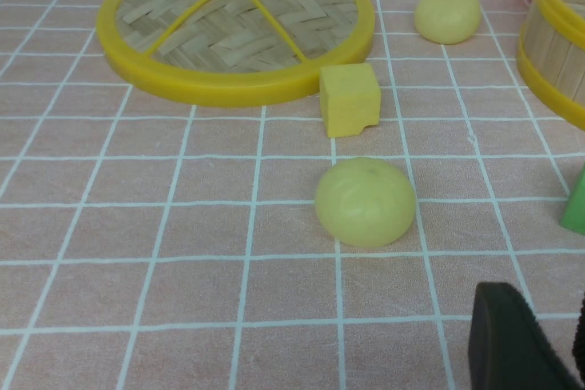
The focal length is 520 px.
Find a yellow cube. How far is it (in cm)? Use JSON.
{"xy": [350, 86], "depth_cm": 33.1}
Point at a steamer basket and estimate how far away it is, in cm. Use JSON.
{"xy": [221, 42], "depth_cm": 37.5}
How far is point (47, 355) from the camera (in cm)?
22.8
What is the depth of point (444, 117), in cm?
36.9
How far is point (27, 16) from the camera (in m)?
0.431
